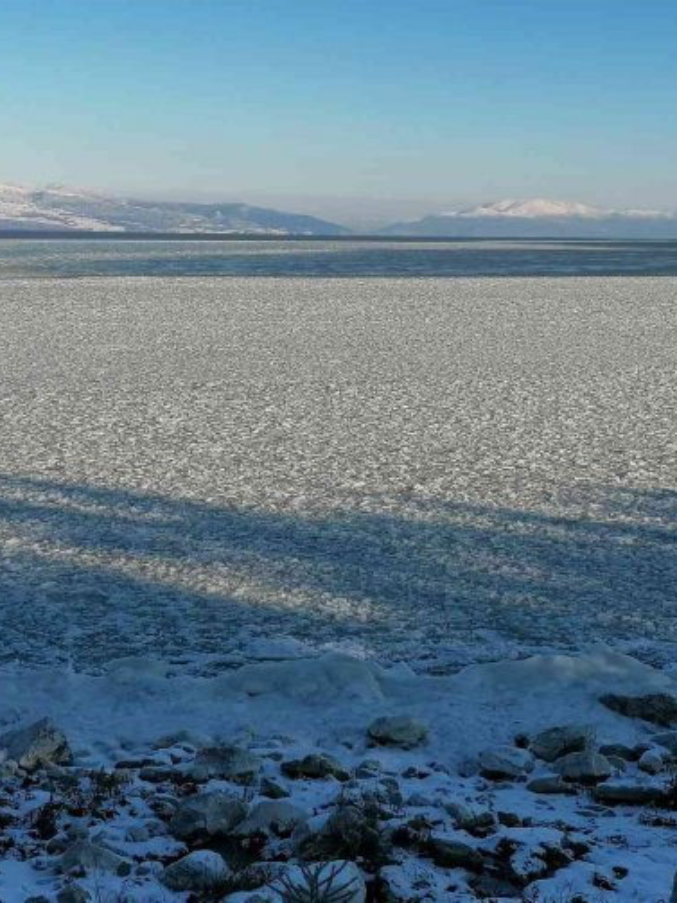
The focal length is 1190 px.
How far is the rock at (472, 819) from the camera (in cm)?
397.9
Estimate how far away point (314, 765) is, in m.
4.37
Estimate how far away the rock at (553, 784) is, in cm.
427.7
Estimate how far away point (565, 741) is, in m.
4.59
